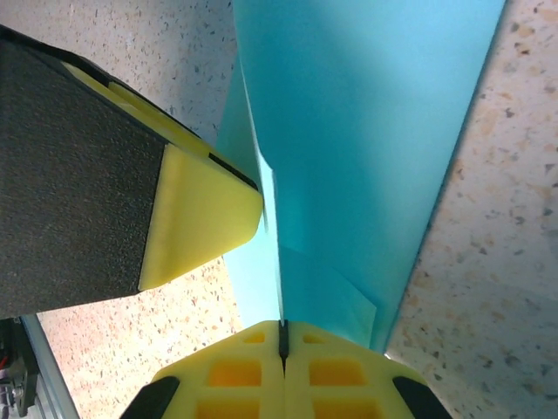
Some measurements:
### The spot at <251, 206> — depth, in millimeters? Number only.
100

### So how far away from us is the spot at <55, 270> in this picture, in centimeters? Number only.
7.4

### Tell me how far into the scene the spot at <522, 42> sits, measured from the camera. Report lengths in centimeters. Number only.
7.5

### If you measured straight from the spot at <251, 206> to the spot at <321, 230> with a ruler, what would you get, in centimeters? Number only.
2.5

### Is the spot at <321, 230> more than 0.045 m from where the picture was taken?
Yep

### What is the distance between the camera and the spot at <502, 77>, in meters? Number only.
0.078

